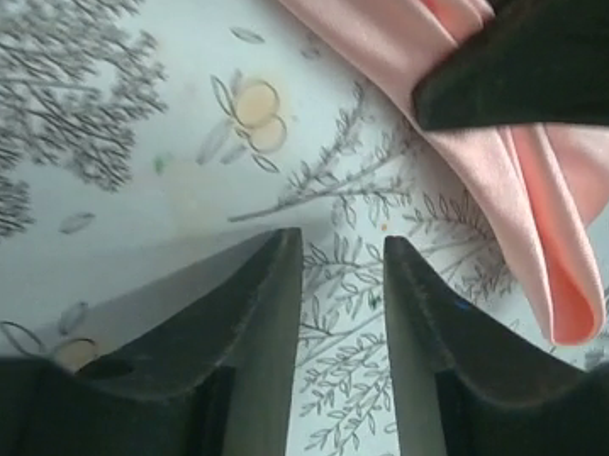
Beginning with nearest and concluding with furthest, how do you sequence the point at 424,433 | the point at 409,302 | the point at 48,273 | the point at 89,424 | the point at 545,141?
1. the point at 89,424
2. the point at 424,433
3. the point at 409,302
4. the point at 48,273
5. the point at 545,141

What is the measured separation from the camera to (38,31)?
0.347 ft

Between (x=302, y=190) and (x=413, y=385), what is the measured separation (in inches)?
2.65

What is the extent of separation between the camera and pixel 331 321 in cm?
17.2

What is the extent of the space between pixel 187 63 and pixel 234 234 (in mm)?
39

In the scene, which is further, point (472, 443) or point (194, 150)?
point (194, 150)

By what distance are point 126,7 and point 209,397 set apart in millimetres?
74

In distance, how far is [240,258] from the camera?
0.483 ft

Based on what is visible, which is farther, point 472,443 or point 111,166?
point 111,166

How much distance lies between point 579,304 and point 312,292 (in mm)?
81

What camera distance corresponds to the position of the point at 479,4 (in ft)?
0.415

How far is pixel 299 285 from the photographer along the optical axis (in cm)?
15.0

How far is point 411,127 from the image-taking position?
16.3 cm

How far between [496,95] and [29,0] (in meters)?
0.091

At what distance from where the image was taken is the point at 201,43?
0.122m

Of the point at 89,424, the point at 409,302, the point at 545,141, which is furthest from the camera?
the point at 545,141

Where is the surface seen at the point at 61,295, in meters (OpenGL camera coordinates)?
(-0.044, -0.012, -0.126)

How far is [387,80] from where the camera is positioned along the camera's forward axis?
141mm

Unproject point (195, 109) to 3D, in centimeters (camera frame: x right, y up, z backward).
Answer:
(-2.1, 2.3, -12.7)

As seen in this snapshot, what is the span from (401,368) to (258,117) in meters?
0.058

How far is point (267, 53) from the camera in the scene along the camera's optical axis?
0.430 ft

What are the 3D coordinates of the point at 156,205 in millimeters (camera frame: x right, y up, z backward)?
(-28, 4, -130)

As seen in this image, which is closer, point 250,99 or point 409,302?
point 409,302
